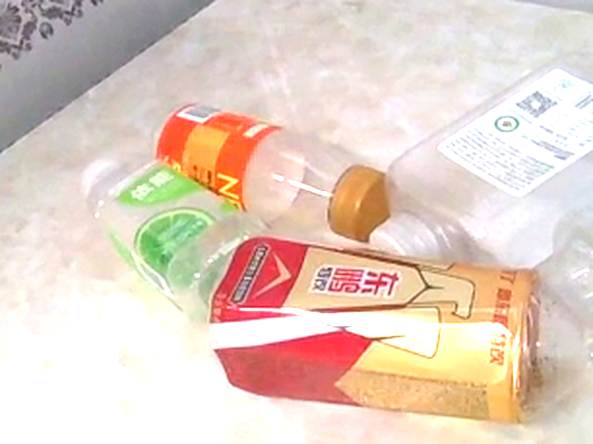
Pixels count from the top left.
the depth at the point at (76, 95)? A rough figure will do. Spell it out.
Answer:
Seventy-three centimetres
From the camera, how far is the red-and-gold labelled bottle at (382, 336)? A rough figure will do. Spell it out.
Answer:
Thirty-one centimetres
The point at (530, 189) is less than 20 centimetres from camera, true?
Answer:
No
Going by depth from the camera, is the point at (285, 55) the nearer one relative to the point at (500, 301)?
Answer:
No
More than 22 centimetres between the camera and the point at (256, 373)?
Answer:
Yes
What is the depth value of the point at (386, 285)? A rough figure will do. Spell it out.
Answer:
Thirty-three centimetres
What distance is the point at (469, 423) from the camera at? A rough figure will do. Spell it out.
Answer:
Thirty-four centimetres
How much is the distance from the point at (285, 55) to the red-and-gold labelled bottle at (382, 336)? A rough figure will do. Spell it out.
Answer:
Thirty-six centimetres
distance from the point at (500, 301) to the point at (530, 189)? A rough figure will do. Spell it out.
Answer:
Eight centimetres
